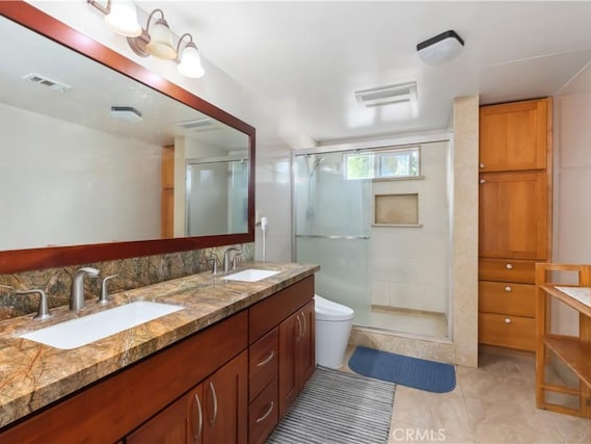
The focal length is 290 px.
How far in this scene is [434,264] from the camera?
3288 millimetres

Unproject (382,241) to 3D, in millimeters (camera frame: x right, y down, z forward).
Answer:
(1052, 238, 3529)

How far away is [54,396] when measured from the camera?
0.57 m

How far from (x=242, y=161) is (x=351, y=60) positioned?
3.20ft

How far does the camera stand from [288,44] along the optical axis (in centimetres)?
165

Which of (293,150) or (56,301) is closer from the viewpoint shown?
(56,301)

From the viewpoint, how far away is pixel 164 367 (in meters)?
0.85

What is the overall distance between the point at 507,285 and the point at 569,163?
102 cm

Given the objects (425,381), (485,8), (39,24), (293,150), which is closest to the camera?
(39,24)

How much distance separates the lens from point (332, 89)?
2246 millimetres

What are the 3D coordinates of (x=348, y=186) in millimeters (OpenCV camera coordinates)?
(524, -350, 2894)

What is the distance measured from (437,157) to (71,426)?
3.51 meters

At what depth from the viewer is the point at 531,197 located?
238 cm

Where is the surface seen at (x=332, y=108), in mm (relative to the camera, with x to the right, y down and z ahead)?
(336, -1020, 2630)

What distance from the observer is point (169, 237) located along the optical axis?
1.52m

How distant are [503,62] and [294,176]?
1828 millimetres

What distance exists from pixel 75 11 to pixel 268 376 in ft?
5.69

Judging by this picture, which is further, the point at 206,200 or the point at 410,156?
the point at 410,156

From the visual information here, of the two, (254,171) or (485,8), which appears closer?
(485,8)

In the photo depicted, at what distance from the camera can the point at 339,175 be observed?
9.61 ft

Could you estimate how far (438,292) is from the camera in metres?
3.29

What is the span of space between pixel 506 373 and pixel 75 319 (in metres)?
2.80

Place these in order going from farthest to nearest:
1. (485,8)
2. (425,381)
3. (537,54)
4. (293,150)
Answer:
(293,150)
(425,381)
(537,54)
(485,8)
